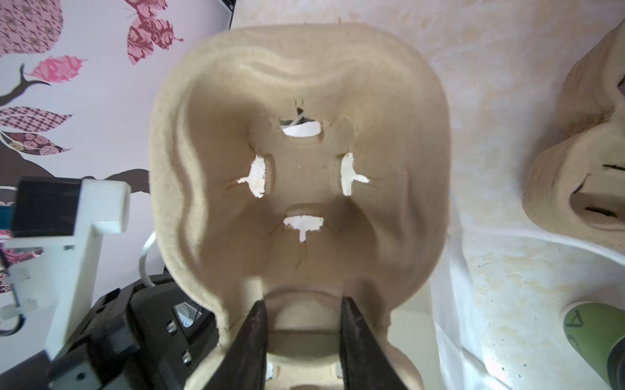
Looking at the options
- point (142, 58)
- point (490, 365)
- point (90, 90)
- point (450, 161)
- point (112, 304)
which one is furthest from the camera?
point (142, 58)

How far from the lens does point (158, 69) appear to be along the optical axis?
515mm

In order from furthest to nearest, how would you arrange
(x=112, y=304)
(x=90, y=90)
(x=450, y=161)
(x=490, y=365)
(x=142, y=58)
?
(x=142, y=58) → (x=90, y=90) → (x=490, y=365) → (x=112, y=304) → (x=450, y=161)

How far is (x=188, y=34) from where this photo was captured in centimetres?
56.0

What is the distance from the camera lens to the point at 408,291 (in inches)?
3.32

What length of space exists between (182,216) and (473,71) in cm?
44.8

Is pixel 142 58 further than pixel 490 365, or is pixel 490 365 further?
pixel 142 58

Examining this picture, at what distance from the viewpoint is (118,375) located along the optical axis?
10.8cm

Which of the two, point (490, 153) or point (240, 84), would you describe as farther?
point (490, 153)

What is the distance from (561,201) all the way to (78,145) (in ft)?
2.357

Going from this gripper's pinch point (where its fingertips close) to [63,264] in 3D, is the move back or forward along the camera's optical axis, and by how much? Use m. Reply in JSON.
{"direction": "forward", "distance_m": 0.025}

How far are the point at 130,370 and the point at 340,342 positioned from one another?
11.3 centimetres

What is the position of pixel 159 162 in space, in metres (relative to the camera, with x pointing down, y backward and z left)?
(-0.007, -0.077, 0.051)

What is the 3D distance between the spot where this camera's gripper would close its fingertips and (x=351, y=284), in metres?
0.024

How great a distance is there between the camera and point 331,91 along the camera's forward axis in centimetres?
8.4

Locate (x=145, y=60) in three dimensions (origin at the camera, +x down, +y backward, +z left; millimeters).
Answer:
(-261, -489, 354)

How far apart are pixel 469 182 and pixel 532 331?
198mm

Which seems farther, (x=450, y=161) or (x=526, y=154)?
(x=526, y=154)

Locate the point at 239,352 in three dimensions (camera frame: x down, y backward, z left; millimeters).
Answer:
(47, -65, 19)

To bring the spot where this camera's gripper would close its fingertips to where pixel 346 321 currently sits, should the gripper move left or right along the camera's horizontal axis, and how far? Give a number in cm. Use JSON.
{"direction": "right", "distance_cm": 1.7}

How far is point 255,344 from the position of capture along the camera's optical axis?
0.070 meters

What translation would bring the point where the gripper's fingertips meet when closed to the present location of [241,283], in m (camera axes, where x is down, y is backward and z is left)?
(-0.010, -0.002, 0.026)

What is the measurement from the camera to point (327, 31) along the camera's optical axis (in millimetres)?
71

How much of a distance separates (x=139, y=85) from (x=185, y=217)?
1.850ft

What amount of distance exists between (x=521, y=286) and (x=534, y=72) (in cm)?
28.3

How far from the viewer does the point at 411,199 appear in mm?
83

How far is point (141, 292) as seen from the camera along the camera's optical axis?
13.5 cm
